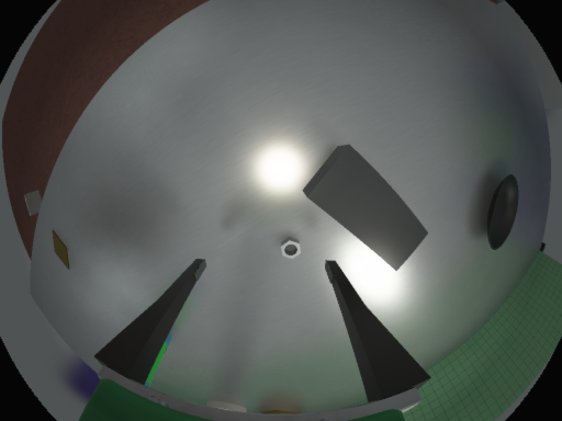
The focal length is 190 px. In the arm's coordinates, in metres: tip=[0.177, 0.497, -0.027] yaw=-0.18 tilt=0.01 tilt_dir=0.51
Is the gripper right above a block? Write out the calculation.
Block: pixel (366, 205)
Going straight down, the gripper lands at: (266, 242)
Offset right in the picture ~ 0.061 m
Offset up in the picture ~ 0.032 m
Picture right, in the arm's axes = (cos(yaw), sin(yaw)) = (cos(-0.18), sin(-0.18)) = (0.984, -0.179)
Picture up, in the arm's axes = (-sin(yaw), cos(yaw)) = (0.179, 0.984)
Move = offset right * picture right + offset up * picture up = 0.061 * (0.984, -0.179) + 0.032 * (0.179, 0.984) = (0.066, 0.021) m
Target = tip + move = (0.177, 0.497) + (0.066, 0.021) = (0.243, 0.518) m
Length of the move = sqrt(0.066**2 + 0.021**2) = 0.069 m
Lined up (within 0.02 m)? 0.069 >= 0.02, so no
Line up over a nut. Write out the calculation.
Nut: pixel (290, 252)
Going straight down, the gripper lands at: (266, 242)
Offset right in the picture ~ 0.017 m
Offset up in the picture ~ -0.007 m
Picture right, in the arm's axes = (cos(yaw), sin(yaw)) = (cos(-0.18), sin(-0.18)) = (0.984, -0.179)
Picture up, in the arm's axes = (-sin(yaw), cos(yaw)) = (0.179, 0.984)
Move = offset right * picture right + offset up * picture up = 0.017 * (0.984, -0.179) + (-0.007) * (0.179, 0.984) = (0.015, -0.010) m
Target = tip + move = (0.177, 0.497) + (0.015, -0.010) = (0.192, 0.487) m
Length of the move = sqrt(0.015**2 + (-0.010)**2) = 0.018 m
Lined up to begin with (within 0.02 m)? 0.018 < 0.02, so yes
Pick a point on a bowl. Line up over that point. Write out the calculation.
Bowl: pixel (496, 213)
Going straight down, the gripper lands at: (266, 242)
Offset right in the picture ~ 0.281 m
Offset up in the picture ~ 0.020 m
Picture right, in the arm's axes = (cos(yaw), sin(yaw)) = (cos(-0.18), sin(-0.18)) = (0.984, -0.179)
Picture up, in the arm's axes = (-sin(yaw), cos(yaw)) = (0.179, 0.984)
Move = offset right * picture right + offset up * picture up = 0.281 * (0.984, -0.179) + 0.020 * (0.179, 0.984) = (0.280, -0.031) m
Target = tip + move = (0.177, 0.497) + (0.280, -0.031) = (0.457, 0.466) m
Length of the move = sqrt(0.280**2 + (-0.031)**2) = 0.282 m
Lined up to begin with (within 0.02 m)? 0.282 >= 0.02, so no
